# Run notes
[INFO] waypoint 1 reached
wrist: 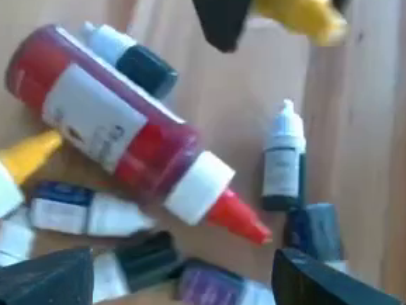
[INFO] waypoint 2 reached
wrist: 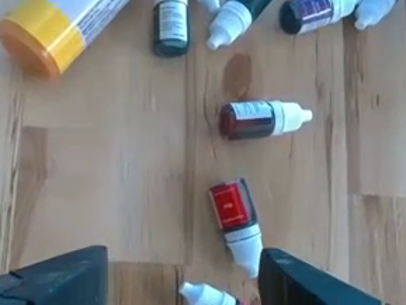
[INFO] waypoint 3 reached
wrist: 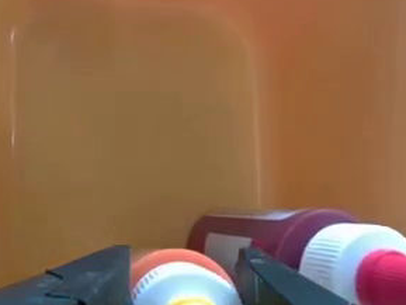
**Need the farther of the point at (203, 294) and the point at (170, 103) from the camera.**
The point at (170, 103).

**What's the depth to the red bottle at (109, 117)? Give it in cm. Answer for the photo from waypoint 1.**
Approx. 16.8 cm.

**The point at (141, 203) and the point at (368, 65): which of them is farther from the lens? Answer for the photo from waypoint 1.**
The point at (368, 65).

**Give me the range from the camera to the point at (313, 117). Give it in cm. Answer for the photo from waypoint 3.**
Approx. 19.6 cm.

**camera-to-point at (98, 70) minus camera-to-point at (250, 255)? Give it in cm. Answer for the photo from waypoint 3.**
Approx. 9.3 cm.

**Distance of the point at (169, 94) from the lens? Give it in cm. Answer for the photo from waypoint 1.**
Approx. 21.4 cm.

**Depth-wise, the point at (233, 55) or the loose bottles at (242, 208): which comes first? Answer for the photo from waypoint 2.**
The loose bottles at (242, 208).

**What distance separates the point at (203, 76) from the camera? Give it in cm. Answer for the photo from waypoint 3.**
Approx. 21.2 cm.

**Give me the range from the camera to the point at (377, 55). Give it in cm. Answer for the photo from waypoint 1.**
Approx. 24.4 cm.

